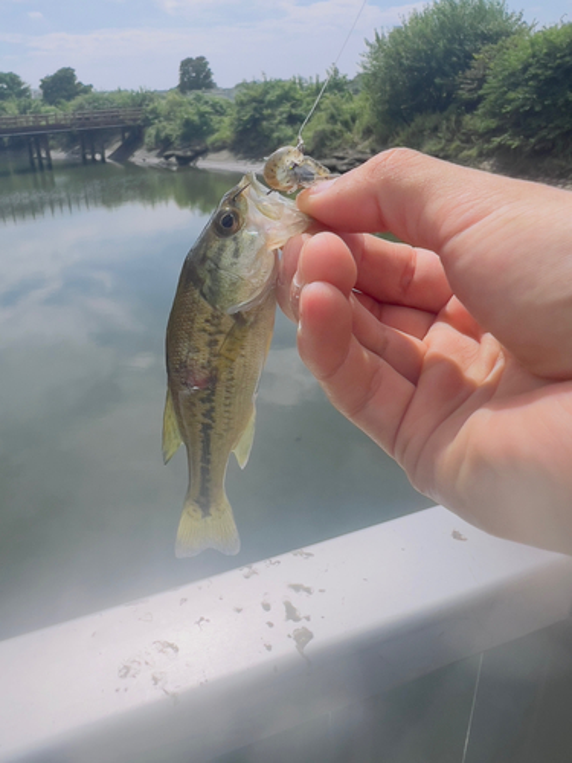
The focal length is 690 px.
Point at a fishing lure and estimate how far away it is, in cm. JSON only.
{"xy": [293, 170], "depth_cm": 20.0}
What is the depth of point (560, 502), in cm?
14.7
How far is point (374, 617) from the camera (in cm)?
17.6
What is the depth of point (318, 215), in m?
0.192
